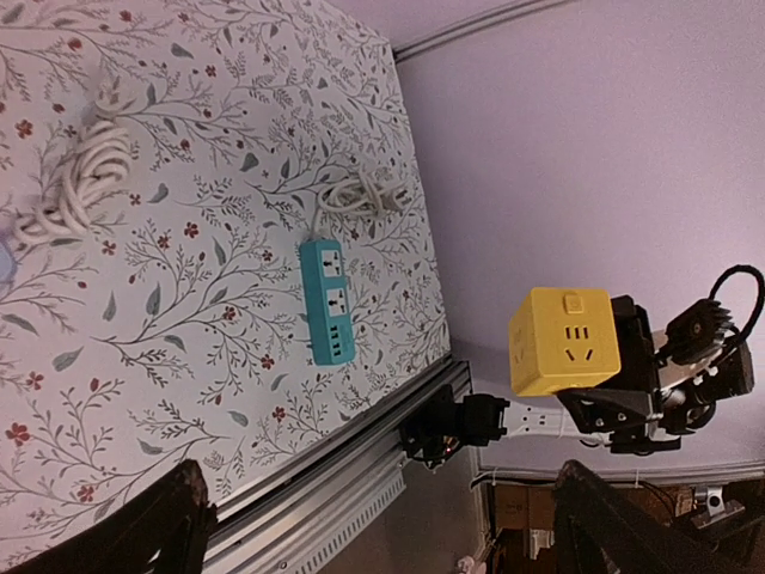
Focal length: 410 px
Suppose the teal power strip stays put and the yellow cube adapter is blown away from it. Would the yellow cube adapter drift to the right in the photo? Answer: yes
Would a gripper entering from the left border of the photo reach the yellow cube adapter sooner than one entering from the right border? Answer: no
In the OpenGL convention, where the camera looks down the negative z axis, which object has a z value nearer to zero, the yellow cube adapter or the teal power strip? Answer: the yellow cube adapter
